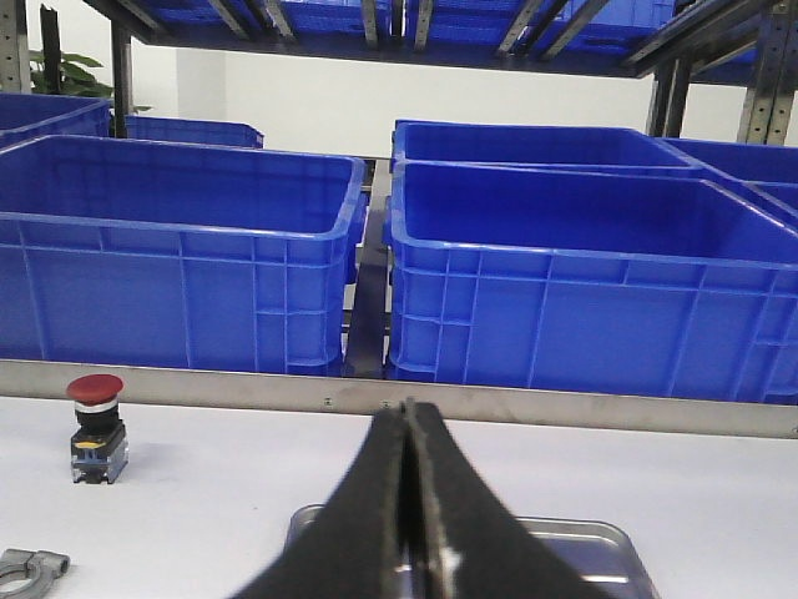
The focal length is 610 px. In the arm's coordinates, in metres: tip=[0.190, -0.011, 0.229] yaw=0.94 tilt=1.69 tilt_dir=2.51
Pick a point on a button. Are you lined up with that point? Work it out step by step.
Button: at (95, 426)
Where the gripper would land if lowered straight down: below the picture
Gap right in the picture ≈ -0.225 m
Gap up in the picture ≈ 0.313 m
Picture right, in the arm's axes = (cos(yaw), sin(yaw)) = (cos(0.94), sin(0.94)) = (0.590, 0.808)
Picture up, in the arm's axes = (-sin(yaw), cos(yaw)) = (-0.808, 0.590)
Move = gap right · picture right + gap up · picture up = -0.225 · (0.590, 0.808) + 0.313 · (-0.808, 0.590) = (-0.386, 0.003) m
New position = tip + move = (0.190, -0.011) + (-0.386, 0.003) = (-0.196, -0.008) m
Length of the move = √((-0.386)² + 0.003²) = 0.386 m
Lined up (within 0.02 m)? 0.386 ≥ 0.02, so no
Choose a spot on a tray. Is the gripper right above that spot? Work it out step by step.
Tray: at (600, 557)
Where the gripper would land if lowered straight down: below the picture
Gap right in the picture ≈ 0.137 m
Gap up in the picture ≈ 0.257 m
Picture right, in the arm's axes = (cos(yaw), sin(yaw)) = (cos(0.94), sin(0.94)) = (0.590, 0.808)
Picture up, in the arm's axes = (-sin(yaw), cos(yaw)) = (-0.808, 0.590)
Move = gap right · picture right + gap up · picture up = 0.137 · (0.590, 0.808) + 0.257 · (-0.808, 0.590) = (-0.127, 0.262) m
New position = tip + move = (0.190, -0.011) + (-0.127, 0.262) = (0.063, 0.251) m
Length of the move = √((-0.127)² + 0.262²) = 0.291 m
Lined up (within 0.02 m)? 0.291 ≥ 0.02, so no
